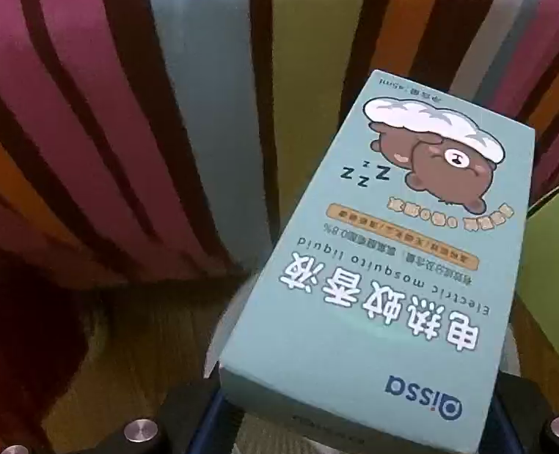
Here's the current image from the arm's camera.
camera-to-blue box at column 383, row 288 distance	3.1 inches
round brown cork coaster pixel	round brown cork coaster not found
